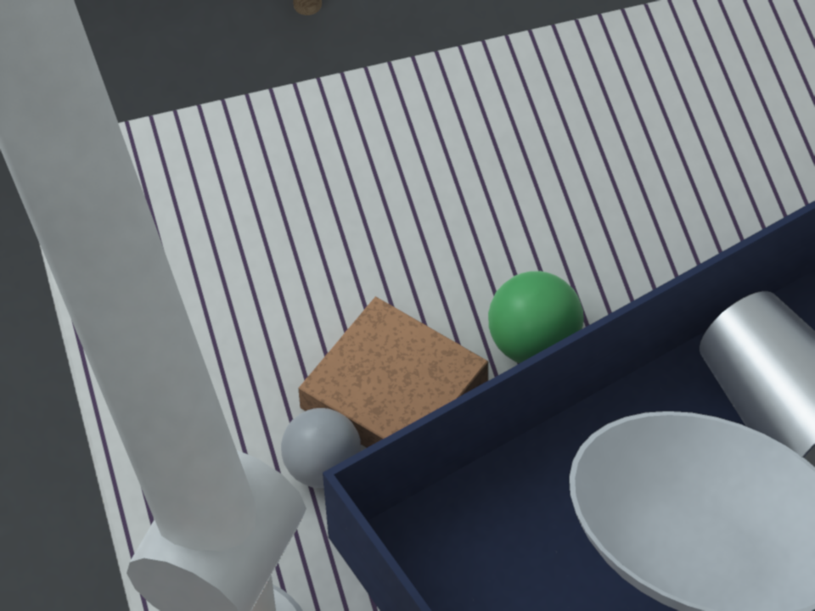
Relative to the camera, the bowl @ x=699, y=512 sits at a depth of 1.6 m.
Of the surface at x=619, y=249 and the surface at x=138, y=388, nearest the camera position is the surface at x=138, y=388.
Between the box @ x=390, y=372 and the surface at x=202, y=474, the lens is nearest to the surface at x=202, y=474.
